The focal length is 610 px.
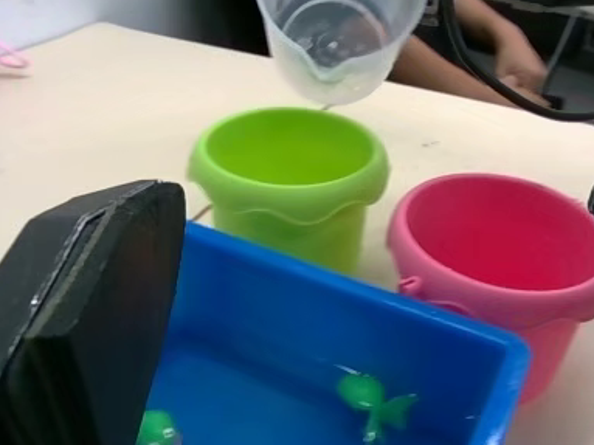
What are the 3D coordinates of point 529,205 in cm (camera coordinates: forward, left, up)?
(32.7, -12.9, 1.0)

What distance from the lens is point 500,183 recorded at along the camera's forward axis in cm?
32.8

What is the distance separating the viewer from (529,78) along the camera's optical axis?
901 mm

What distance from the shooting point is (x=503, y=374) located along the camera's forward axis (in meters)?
0.232

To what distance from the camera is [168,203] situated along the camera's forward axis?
3.67 inches

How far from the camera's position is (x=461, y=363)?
0.262 m

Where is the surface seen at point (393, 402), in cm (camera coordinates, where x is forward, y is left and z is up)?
(28.5, -4.6, -8.6)

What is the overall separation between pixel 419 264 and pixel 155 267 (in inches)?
7.97

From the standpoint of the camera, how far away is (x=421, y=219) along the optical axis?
1.065 feet

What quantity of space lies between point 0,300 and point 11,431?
0.043ft

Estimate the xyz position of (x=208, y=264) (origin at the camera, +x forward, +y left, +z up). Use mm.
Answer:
(309, 44, -21)

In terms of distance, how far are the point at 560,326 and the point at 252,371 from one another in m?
0.158

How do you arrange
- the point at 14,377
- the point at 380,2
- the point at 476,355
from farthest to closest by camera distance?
the point at 380,2, the point at 476,355, the point at 14,377

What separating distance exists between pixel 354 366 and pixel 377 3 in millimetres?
208

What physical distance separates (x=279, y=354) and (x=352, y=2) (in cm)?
21.0

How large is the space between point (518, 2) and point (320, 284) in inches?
8.11

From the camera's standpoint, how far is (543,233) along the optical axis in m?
0.330

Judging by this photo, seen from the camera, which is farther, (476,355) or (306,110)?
(306,110)

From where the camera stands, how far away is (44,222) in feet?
0.246

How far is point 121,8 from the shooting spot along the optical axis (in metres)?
0.867

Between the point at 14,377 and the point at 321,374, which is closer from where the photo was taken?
the point at 14,377

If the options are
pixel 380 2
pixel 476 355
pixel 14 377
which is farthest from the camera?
pixel 380 2

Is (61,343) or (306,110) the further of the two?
(306,110)
